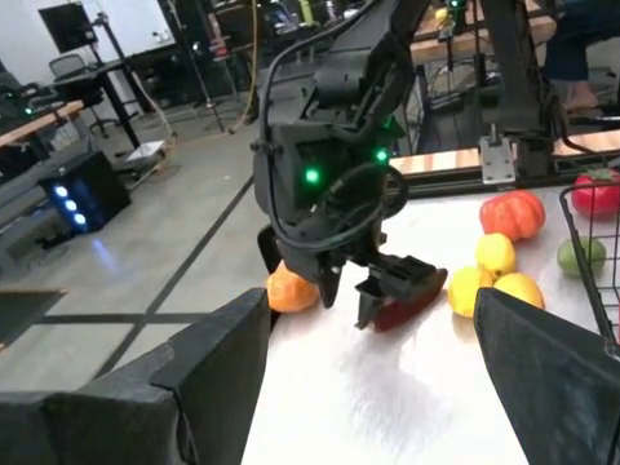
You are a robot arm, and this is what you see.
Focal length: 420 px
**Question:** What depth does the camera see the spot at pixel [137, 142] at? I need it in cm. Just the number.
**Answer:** 451.7

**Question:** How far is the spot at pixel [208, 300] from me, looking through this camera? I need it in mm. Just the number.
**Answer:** 2198

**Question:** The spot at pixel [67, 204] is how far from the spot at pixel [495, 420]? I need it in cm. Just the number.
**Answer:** 353.4

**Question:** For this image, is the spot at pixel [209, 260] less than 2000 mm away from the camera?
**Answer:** no

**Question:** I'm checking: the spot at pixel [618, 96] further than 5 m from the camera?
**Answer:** no

